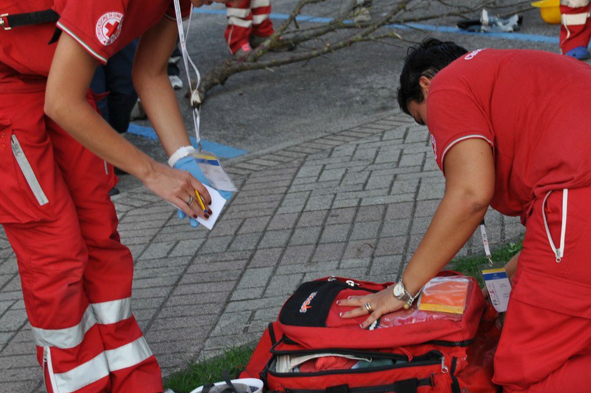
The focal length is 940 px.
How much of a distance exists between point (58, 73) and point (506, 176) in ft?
4.35

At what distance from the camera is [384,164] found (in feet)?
17.0

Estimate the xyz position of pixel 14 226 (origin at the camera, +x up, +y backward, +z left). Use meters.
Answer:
(-0.09, -3.02, 0.88)

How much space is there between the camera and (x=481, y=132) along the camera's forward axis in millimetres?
2653

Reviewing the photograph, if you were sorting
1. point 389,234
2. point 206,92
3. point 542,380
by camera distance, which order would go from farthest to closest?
point 206,92 → point 389,234 → point 542,380

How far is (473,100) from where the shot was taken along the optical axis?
8.82ft

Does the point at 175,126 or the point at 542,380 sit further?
the point at 175,126

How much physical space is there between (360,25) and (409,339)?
4536 millimetres

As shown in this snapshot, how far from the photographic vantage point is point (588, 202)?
8.49 feet

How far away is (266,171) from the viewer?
543 cm

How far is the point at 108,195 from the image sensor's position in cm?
321

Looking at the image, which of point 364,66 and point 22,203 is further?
point 364,66

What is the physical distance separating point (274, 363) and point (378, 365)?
346mm

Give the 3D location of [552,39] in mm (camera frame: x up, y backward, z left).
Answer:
(1194, -7075, -1962)

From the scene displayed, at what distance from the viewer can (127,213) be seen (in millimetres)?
5183

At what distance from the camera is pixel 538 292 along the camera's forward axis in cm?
268

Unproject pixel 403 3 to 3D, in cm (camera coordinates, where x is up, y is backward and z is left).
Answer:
(140, -680, -79)

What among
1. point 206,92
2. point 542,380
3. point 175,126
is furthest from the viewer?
point 206,92

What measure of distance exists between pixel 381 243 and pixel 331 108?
2.27 meters

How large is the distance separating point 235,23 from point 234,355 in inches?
176

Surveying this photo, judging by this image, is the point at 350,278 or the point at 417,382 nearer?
the point at 417,382

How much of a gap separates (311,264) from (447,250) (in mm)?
1492

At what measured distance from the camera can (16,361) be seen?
3.76 metres
